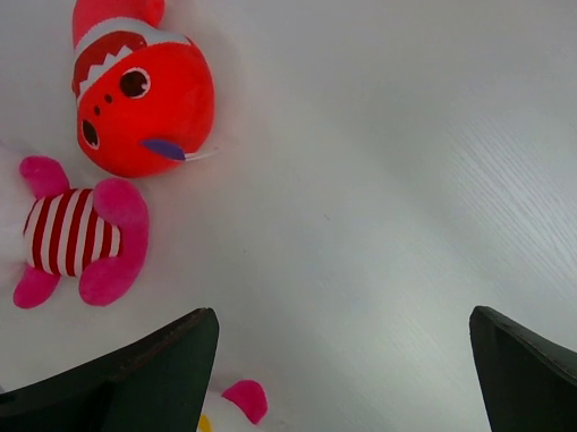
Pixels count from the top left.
Which way would a fan aimed from the red fish at the striped doll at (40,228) push the air, right or left as seen by the camera?
left
If you spun the picture half a turn, which of the red fish or the striped doll would sit higher in the frame?
the striped doll
Panning which way, right or left, would be a mistake if you want the red fish centred in the shot?
right
With x increasing rightward, is the step dx from the striped doll to the image centre positive?
yes
